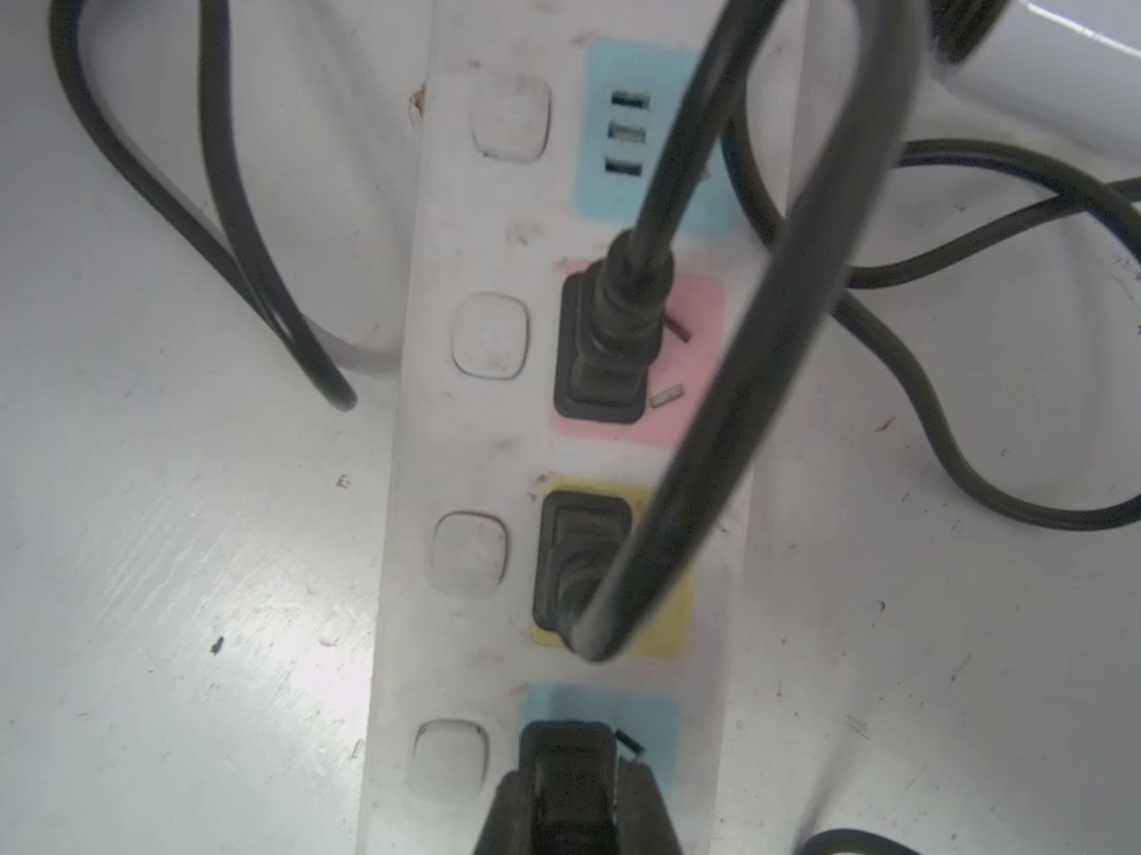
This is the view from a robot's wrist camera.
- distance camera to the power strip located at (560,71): 11 cm.
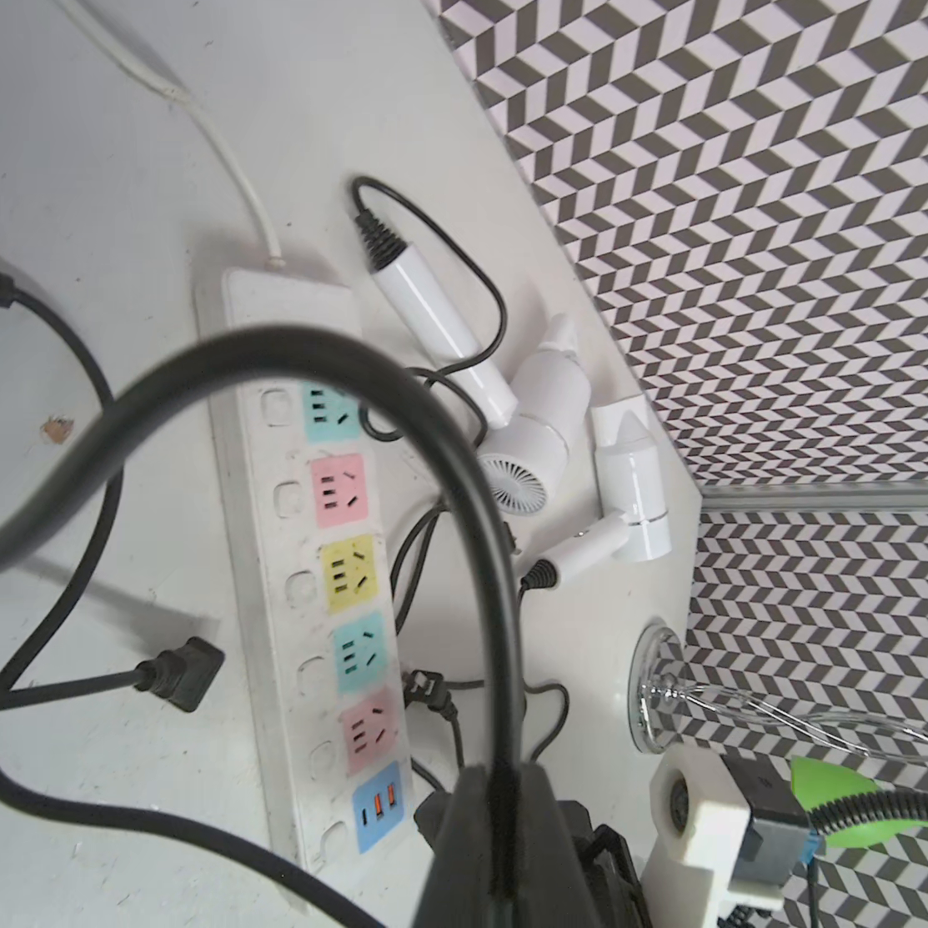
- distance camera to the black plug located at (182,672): 24 cm.
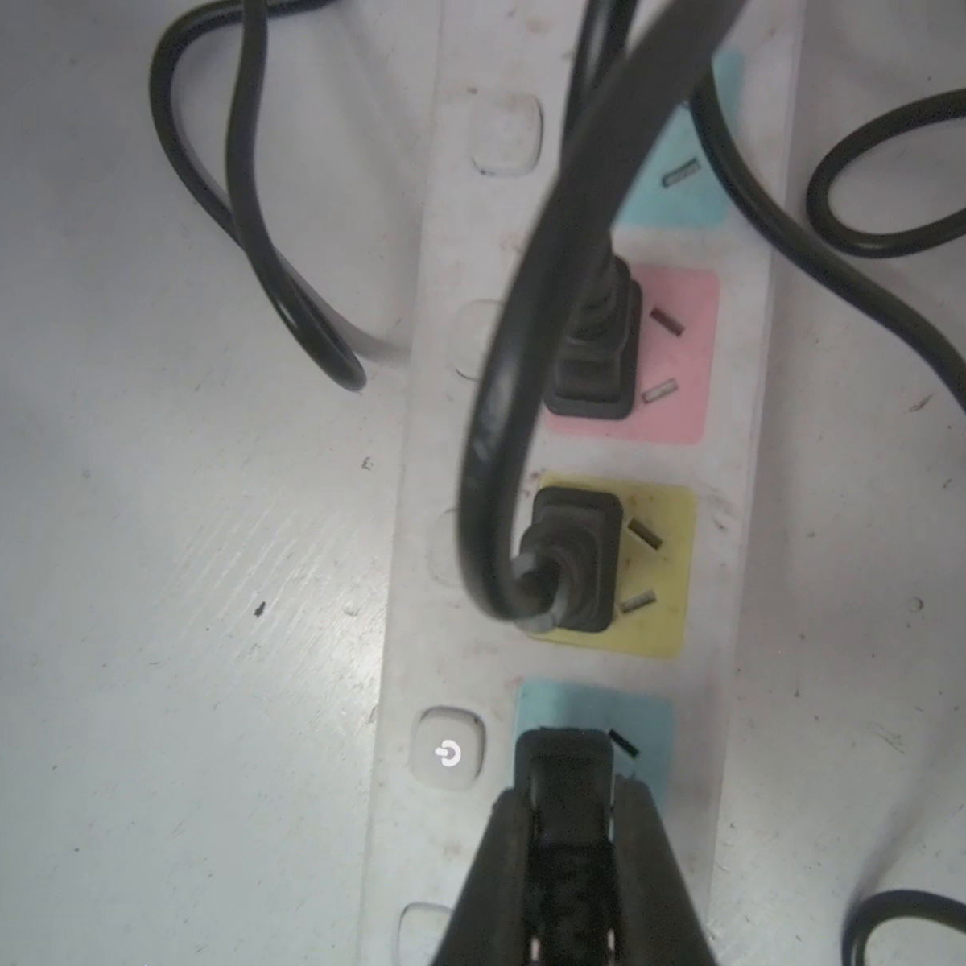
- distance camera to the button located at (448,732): 13 cm.
